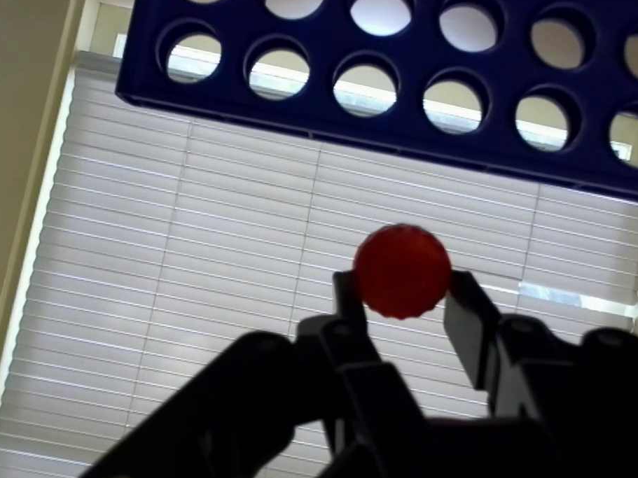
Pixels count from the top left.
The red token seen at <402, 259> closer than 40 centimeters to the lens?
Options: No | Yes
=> Yes
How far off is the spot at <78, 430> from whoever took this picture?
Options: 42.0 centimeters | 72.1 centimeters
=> 72.1 centimeters
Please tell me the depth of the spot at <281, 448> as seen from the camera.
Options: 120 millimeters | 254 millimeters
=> 120 millimeters
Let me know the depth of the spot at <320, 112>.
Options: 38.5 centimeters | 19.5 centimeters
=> 19.5 centimeters
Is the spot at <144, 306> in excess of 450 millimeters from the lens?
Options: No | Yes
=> Yes
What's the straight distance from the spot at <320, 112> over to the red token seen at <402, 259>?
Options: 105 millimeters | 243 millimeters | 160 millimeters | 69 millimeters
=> 69 millimeters
